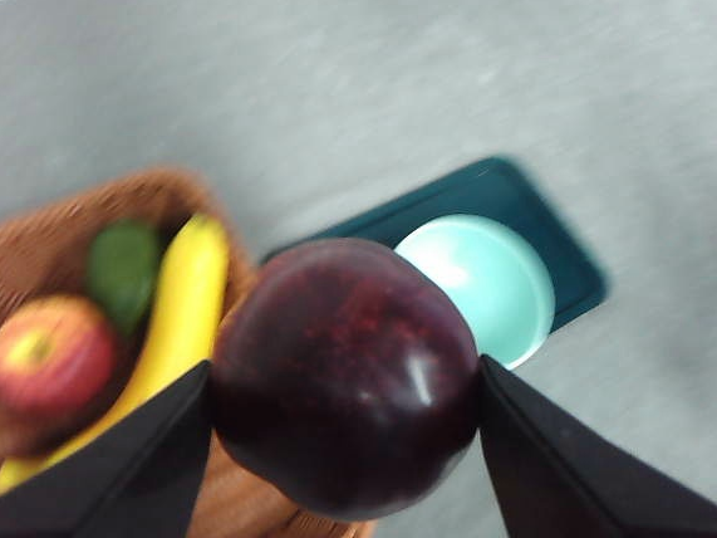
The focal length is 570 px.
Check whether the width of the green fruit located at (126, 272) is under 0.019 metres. No
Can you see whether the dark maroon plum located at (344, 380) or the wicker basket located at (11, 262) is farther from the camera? The wicker basket
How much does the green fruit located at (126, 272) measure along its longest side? Roughly 0.074 metres
